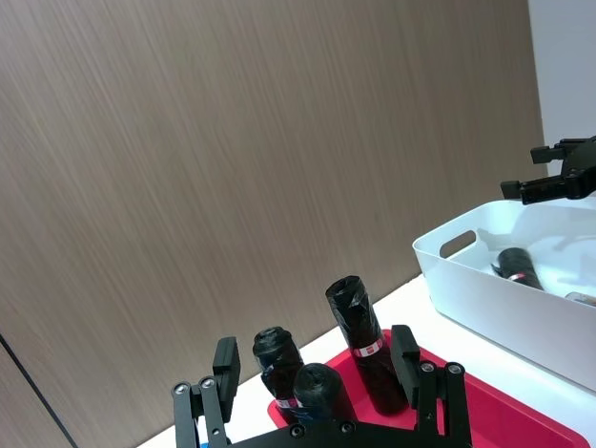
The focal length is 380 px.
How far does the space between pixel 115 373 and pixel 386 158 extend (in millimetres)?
519

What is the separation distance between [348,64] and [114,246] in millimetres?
431

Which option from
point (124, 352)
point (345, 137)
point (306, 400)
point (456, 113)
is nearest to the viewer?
point (306, 400)

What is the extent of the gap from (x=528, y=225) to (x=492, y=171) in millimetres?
211

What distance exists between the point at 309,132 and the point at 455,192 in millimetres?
332

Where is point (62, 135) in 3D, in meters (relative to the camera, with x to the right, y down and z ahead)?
(-0.277, -0.104, 0.438)

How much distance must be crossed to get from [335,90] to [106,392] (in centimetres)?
53.5

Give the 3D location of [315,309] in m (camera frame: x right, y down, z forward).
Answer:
(0.028, 0.141, 0.619)

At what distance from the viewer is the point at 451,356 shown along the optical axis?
49.1cm

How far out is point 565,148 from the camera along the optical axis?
15.88 inches

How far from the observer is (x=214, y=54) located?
497 millimetres

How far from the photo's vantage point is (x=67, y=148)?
17.38 inches

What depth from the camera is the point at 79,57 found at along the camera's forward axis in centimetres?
43.4

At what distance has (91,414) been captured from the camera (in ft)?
1.604

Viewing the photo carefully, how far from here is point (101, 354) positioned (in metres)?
0.486

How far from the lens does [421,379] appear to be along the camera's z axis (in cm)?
15.0

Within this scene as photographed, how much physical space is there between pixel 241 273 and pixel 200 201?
122 mm

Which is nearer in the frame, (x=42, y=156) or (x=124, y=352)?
(x=42, y=156)

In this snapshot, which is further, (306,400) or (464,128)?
(464,128)

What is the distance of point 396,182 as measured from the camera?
655mm

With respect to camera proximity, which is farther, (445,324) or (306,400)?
(445,324)

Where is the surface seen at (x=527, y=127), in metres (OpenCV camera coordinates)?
(0.486, -0.204, 0.784)

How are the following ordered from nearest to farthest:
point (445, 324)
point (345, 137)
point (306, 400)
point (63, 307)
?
point (306, 400) → point (63, 307) → point (445, 324) → point (345, 137)
